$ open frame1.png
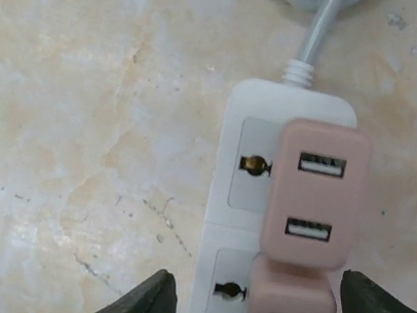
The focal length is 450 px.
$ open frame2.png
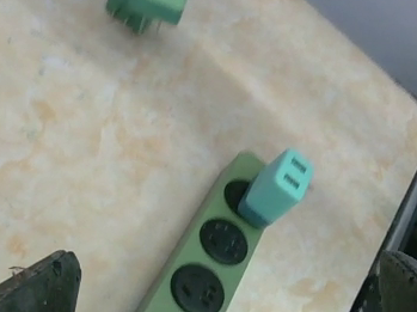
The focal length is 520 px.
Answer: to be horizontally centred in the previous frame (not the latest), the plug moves left.
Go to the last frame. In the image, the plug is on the right.
